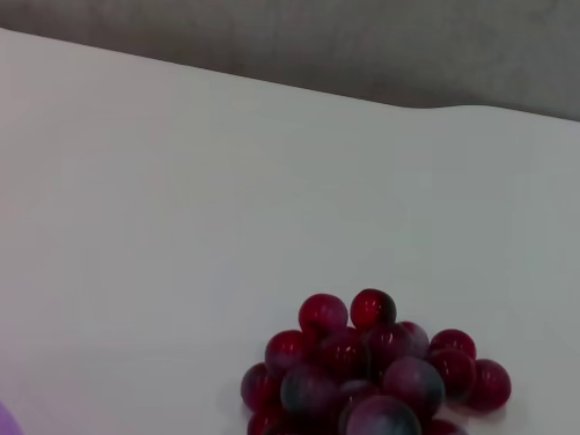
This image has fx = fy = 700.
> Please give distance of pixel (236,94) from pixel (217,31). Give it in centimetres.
Approximately 7.2 centimetres.
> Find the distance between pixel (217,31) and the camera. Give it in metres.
Approximately 0.518 metres.
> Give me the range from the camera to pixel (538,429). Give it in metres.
Approximately 0.267 metres.
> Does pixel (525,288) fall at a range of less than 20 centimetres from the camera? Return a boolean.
False
